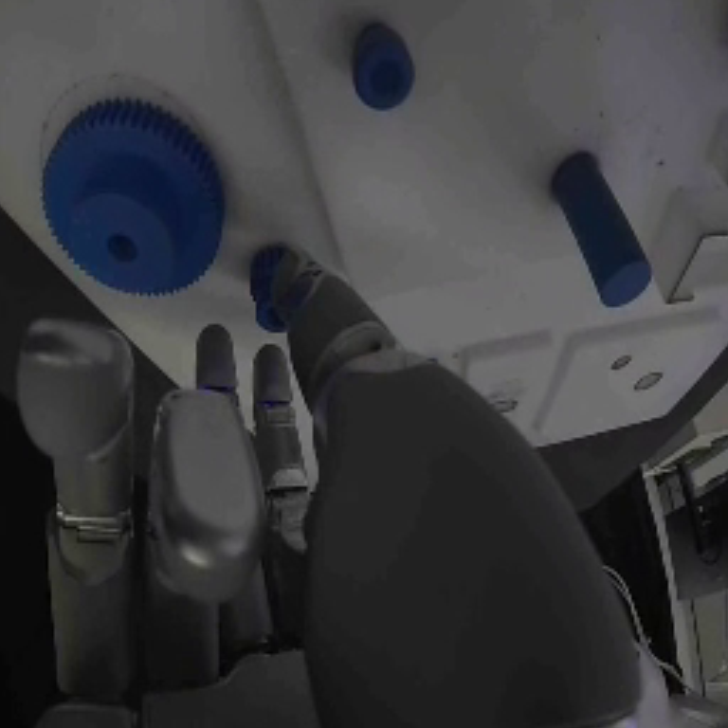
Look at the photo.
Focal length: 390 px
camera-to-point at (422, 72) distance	8.7 centimeters
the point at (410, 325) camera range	18.8 centimeters
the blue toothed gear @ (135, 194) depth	9.3 centimeters
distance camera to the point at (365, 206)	11.7 centimeters
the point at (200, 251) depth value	12.1 centimeters
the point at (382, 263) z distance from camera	13.6 centimeters
